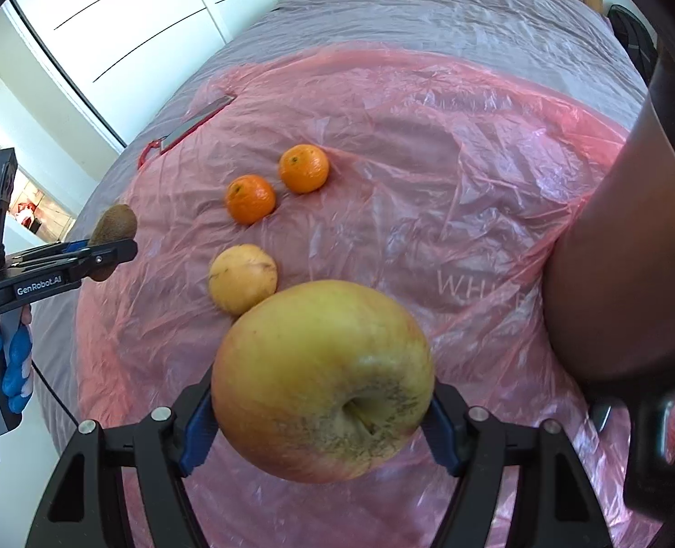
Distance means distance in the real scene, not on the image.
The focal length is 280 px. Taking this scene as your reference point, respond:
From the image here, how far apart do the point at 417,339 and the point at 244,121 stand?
1.083ft

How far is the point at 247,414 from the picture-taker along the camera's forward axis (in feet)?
0.220

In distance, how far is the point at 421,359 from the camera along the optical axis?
80 millimetres

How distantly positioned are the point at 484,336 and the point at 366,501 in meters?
0.121

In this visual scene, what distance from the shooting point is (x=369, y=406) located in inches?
3.06

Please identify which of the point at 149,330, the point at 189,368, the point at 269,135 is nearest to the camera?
the point at 189,368

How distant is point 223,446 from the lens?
156 mm

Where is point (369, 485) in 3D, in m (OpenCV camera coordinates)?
(0.020, 0.118, 0.123)

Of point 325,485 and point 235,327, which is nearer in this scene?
point 235,327

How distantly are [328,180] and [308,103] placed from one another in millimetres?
118

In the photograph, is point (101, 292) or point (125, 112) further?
point (125, 112)

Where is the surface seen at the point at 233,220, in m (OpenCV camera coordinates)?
(-0.095, -0.051, 0.243)

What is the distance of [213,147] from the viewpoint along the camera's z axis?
0.294 meters

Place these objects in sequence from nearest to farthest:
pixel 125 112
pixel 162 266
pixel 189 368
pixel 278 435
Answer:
pixel 278 435
pixel 189 368
pixel 162 266
pixel 125 112

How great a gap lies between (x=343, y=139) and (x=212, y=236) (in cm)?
15.0

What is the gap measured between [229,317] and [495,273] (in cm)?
19.5

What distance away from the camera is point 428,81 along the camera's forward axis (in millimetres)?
256

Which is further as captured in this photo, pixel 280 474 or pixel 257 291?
pixel 257 291

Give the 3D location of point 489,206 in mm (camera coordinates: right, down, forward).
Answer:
(112, -50, 180)

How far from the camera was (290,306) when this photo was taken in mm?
76

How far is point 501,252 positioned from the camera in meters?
0.171

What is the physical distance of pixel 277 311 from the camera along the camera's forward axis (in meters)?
0.076

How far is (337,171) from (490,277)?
0.485ft
